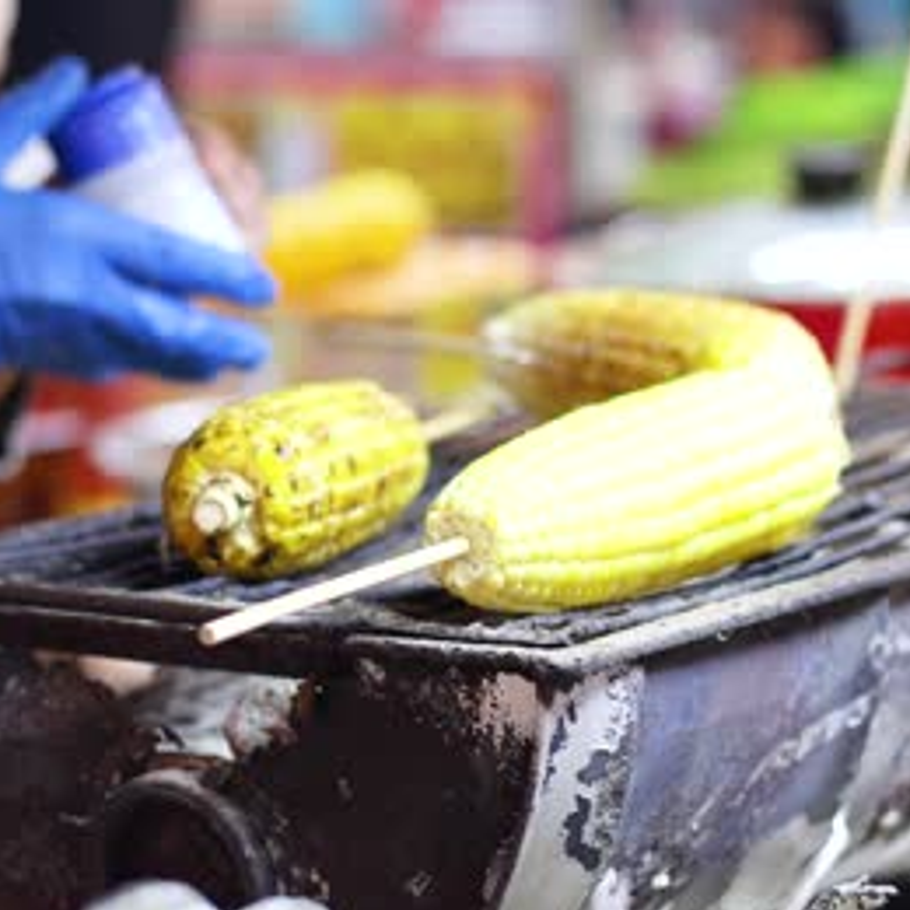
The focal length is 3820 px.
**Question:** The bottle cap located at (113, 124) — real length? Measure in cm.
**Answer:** 5 cm.

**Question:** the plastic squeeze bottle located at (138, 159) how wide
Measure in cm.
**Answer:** 4 cm.

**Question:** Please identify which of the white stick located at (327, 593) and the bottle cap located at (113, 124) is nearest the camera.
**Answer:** The white stick.

